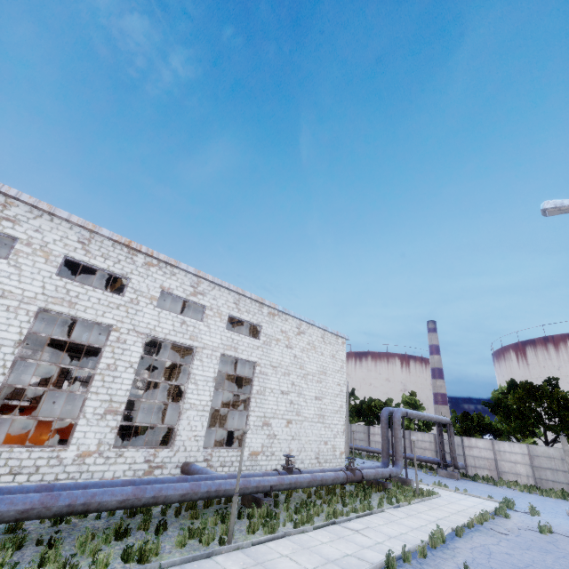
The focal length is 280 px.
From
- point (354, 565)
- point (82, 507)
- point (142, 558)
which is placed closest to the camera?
point (142, 558)

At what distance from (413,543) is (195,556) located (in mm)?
8234

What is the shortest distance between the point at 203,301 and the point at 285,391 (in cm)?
884

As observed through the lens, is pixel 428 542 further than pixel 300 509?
No

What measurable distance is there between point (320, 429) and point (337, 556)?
13.2m

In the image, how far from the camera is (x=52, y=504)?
7.68 meters

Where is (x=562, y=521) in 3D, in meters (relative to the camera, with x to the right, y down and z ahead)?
(15.95, 13.60, 16.33)

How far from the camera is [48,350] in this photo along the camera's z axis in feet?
81.9

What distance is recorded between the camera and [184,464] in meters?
14.2

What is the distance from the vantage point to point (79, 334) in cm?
2761

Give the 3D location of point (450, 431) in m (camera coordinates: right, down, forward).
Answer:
(16.94, 15.03, 29.06)

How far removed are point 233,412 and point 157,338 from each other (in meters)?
8.68

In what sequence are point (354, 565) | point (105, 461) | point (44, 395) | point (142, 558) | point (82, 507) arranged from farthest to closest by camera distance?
point (44, 395), point (105, 461), point (354, 565), point (82, 507), point (142, 558)

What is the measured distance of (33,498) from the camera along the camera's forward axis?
24.7 ft

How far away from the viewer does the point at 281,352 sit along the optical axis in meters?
20.9

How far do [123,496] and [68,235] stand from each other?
11.1m

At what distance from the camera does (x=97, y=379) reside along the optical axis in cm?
1269

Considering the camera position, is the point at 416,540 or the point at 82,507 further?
the point at 416,540

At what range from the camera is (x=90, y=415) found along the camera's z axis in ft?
40.1

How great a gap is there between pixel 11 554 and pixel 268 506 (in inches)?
322

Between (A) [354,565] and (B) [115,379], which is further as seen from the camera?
(B) [115,379]

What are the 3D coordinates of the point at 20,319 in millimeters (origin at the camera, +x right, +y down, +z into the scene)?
(-10532, 1403, 11367)

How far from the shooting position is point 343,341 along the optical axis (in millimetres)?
26812
